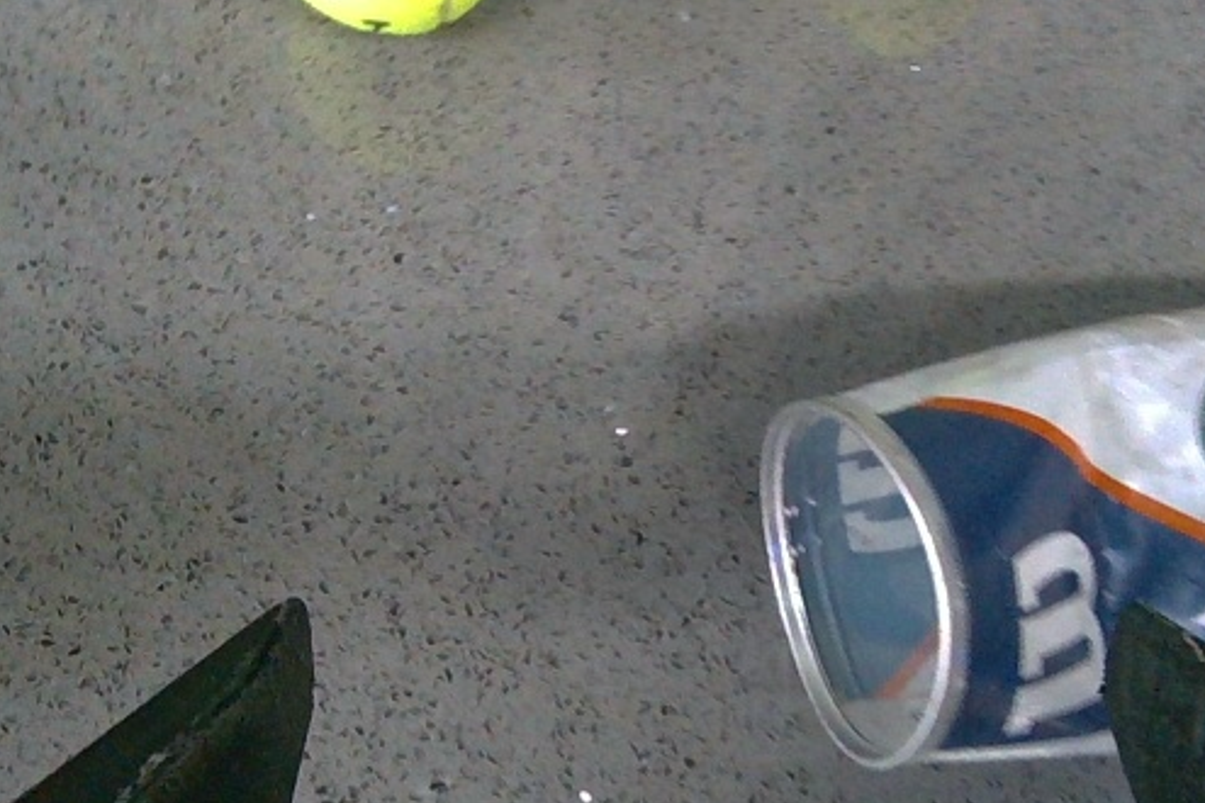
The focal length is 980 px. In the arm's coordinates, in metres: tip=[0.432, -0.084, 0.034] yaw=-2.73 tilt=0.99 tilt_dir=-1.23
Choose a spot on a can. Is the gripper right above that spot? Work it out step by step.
Can: pixel (972, 512)
Where the gripper would land: (580, 788)
Gap right in the picture ≈ 0.064 m
Gap up in the picture ≈ 0.042 m
Picture right, in the arm's axes = (cos(yaw), sin(yaw)) = (cos(-2.73), sin(-2.73)) = (-0.916, -0.400)
Picture up, in the arm's axes = (-sin(yaw), cos(yaw)) = (0.400, -0.916)
Move = gap right × picture right + gap up × picture up = 0.064 × (-0.916, -0.400) + 0.042 × (0.400, -0.916) = (-0.042, -0.064) m
Goal = tip + move = (0.432, -0.084) + (-0.042, -0.064) = (0.390, -0.148) m
Length of the move = √((-0.042)² + (-0.064)²) = 0.077 m
Lined up (within 0.02 m)? 0.077 ≥ 0.02, so no
